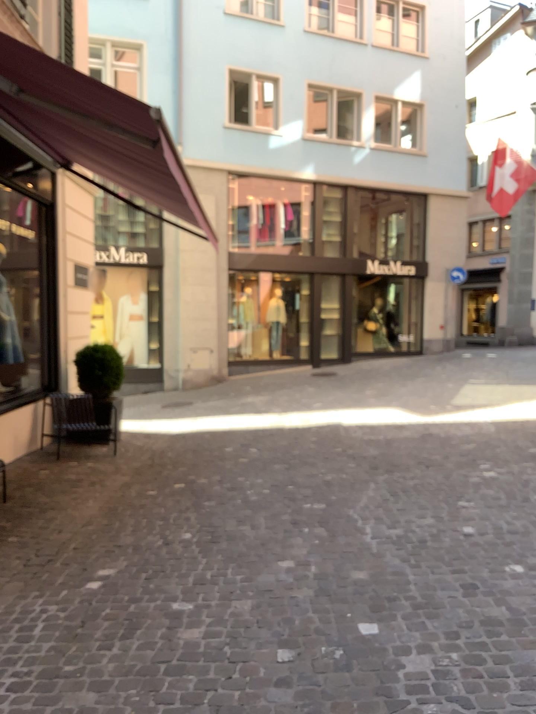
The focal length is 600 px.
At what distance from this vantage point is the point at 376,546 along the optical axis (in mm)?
3781

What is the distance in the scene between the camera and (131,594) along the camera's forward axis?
327cm

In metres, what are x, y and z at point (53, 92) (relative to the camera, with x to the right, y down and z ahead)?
(-1.29, -1.58, 3.60)

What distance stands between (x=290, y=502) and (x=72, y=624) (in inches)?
84.8

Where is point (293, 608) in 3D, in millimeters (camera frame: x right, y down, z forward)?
(120, 1263, 3000)

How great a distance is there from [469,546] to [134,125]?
327 centimetres

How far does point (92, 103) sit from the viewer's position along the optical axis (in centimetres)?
356

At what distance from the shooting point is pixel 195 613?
3.00 metres

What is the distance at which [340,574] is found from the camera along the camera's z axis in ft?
11.1

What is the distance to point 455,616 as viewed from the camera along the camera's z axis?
282 centimetres

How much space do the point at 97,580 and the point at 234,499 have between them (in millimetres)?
1617

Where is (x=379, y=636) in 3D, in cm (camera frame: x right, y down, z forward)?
(49, 125, 268)

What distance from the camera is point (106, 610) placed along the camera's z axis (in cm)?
308

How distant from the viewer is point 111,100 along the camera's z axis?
3551 mm

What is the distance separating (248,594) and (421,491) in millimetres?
2173

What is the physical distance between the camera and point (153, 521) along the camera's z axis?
4523 millimetres
